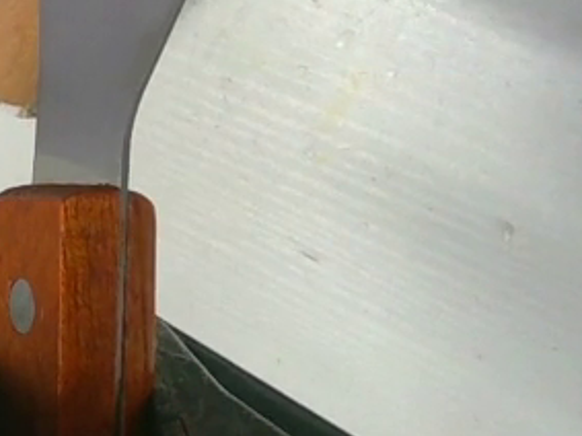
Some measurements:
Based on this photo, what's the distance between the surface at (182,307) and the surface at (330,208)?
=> 7.3 centimeters.
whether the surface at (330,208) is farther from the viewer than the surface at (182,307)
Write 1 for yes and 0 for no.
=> 0
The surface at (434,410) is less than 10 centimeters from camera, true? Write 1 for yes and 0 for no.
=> 0
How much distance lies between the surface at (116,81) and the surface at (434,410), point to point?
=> 19.0 centimeters.
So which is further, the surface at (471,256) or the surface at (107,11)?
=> The surface at (471,256).
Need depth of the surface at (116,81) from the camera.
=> 11.3 centimeters.
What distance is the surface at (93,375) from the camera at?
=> 10.2 centimeters.
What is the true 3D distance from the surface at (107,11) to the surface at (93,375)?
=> 4.6 centimeters.
